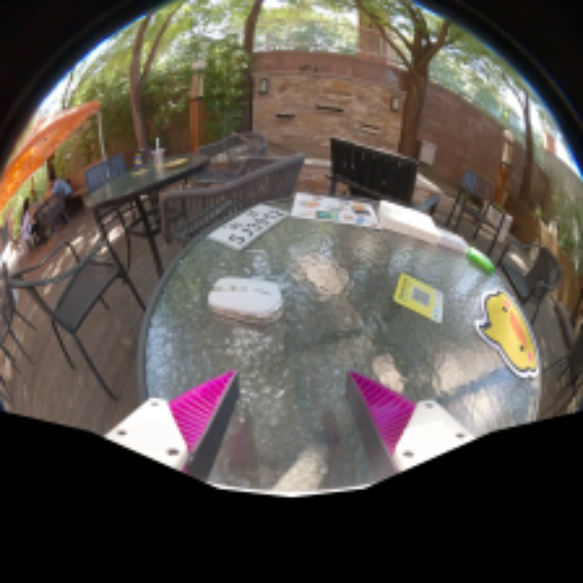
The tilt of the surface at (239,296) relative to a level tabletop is 8 deg.
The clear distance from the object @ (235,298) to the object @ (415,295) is 0.174 m.
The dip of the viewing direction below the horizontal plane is 44 deg.
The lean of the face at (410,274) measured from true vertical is 90 deg.
